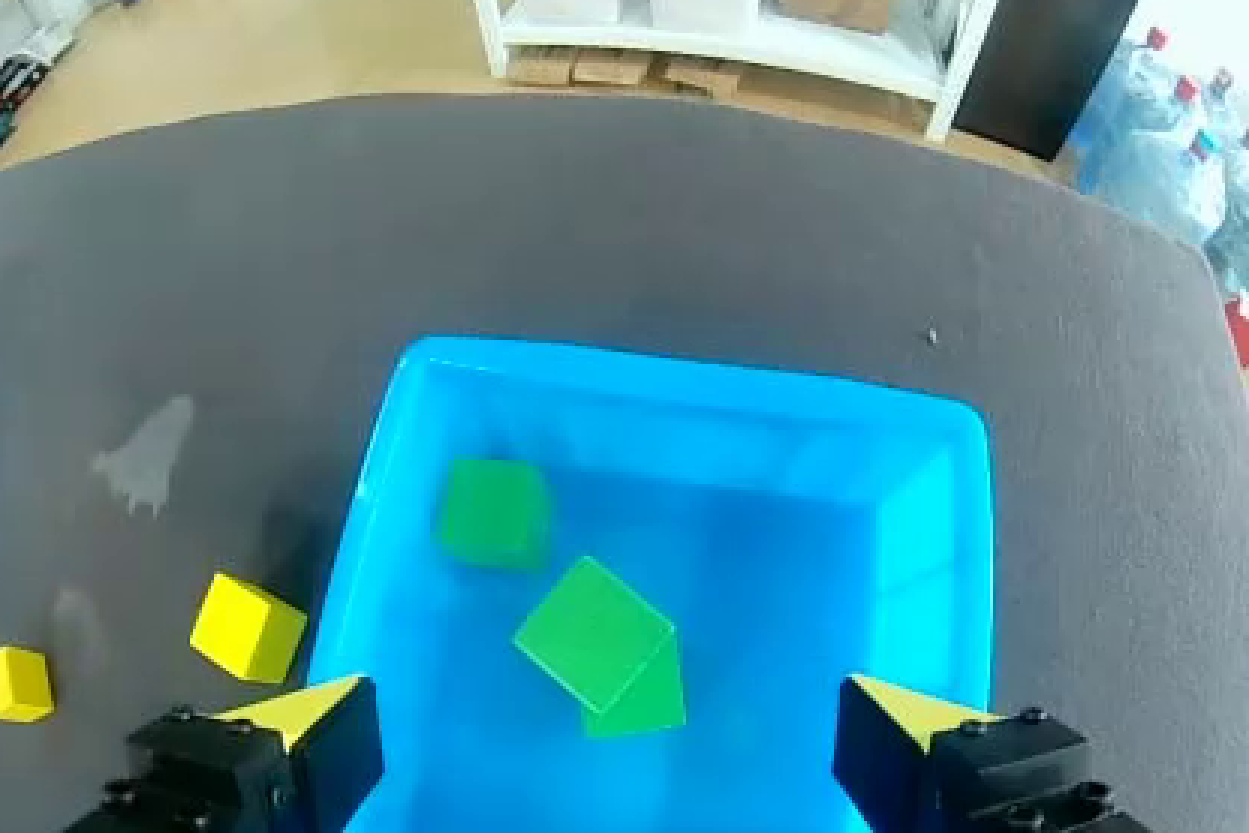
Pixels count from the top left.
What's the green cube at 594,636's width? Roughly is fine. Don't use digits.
Twenty-eight millimetres.

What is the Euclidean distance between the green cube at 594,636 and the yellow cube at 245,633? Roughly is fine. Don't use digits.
One hundred thirty-four millimetres.

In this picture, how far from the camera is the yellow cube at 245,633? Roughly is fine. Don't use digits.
One hundred eighty-eight millimetres.

